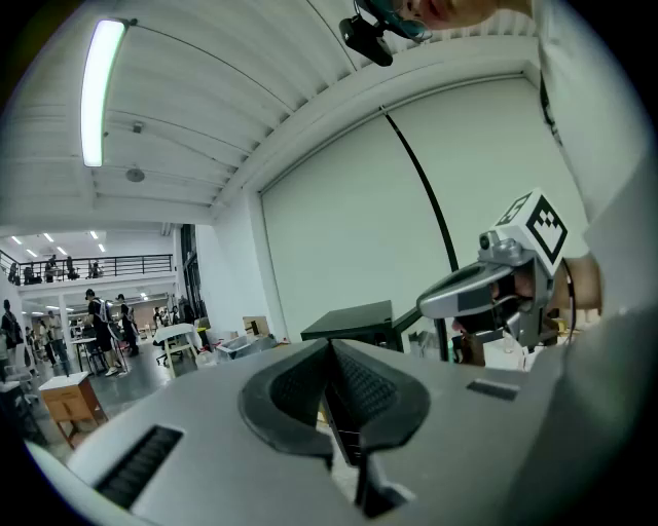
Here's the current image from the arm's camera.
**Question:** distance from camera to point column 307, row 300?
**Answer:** 1624 mm

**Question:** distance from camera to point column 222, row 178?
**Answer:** 1828 mm

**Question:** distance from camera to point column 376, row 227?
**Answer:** 1255 mm

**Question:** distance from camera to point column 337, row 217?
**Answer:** 1425 mm

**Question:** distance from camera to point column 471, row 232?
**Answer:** 872 mm

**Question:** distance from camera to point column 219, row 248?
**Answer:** 2328 mm

